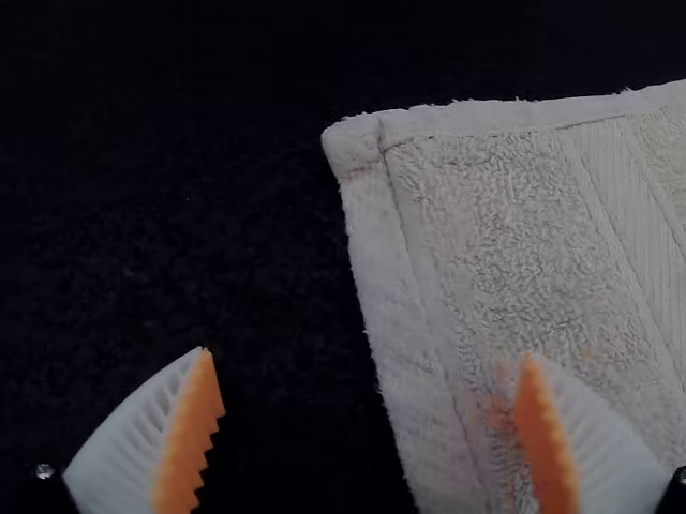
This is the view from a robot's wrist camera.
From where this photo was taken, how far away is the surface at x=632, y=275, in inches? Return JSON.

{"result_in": 5.1}

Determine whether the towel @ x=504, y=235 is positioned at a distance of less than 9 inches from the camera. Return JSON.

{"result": true}

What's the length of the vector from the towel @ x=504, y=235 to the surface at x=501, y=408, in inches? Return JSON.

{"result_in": 1.5}

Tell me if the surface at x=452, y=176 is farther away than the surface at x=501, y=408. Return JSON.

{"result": true}

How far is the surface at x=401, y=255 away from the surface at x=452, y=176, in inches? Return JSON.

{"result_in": 0.9}

